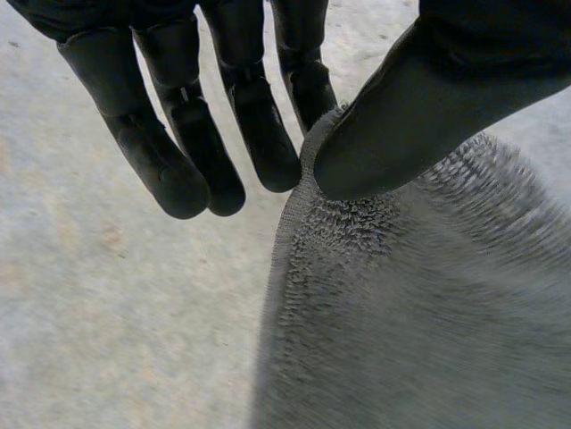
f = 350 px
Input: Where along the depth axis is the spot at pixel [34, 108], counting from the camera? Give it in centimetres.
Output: 53.1 cm.
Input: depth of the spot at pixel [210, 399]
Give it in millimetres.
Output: 541 mm.
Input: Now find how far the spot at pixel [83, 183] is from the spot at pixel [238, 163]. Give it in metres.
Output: 0.244 m.
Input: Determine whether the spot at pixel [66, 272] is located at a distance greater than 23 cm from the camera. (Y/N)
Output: Y.
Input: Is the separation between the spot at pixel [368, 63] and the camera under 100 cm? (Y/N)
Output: Y.
